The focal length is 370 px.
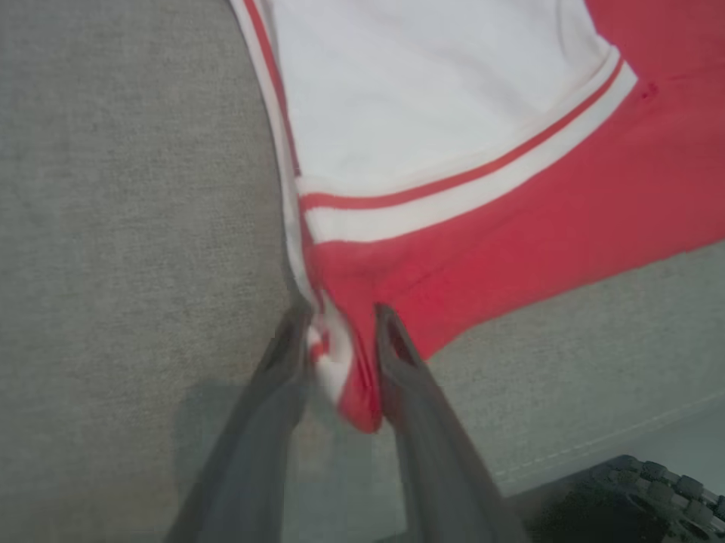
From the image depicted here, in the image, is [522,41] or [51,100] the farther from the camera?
[522,41]

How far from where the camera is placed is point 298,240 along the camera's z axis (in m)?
0.121

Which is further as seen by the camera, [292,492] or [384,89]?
[384,89]

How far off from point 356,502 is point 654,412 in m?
0.133

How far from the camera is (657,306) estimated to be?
6.63 inches

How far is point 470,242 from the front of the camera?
133 mm

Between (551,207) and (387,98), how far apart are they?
0.074 m

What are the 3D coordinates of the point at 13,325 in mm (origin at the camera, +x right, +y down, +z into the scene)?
(-100, 15, 98)

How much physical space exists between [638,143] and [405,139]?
101 millimetres

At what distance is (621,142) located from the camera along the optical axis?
15.3 centimetres

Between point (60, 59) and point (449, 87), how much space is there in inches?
5.13

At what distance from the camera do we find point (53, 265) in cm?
10.3

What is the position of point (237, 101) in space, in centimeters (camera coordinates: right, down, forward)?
(-4.2, -5.7, 12.6)

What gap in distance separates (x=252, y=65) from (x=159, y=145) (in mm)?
43

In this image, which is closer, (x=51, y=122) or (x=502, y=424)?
(x=51, y=122)

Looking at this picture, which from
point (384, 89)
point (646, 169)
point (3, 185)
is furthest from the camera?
point (646, 169)

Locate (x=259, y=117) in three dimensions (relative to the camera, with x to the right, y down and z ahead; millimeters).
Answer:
(-35, -52, 127)

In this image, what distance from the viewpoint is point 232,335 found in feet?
0.376

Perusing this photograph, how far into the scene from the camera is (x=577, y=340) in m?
0.153

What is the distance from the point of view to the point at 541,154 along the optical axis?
143 millimetres

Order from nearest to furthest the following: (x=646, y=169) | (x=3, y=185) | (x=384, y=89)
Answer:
1. (x=3, y=185)
2. (x=384, y=89)
3. (x=646, y=169)

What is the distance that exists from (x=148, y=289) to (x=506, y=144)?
133mm

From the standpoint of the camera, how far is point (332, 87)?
5.13 inches
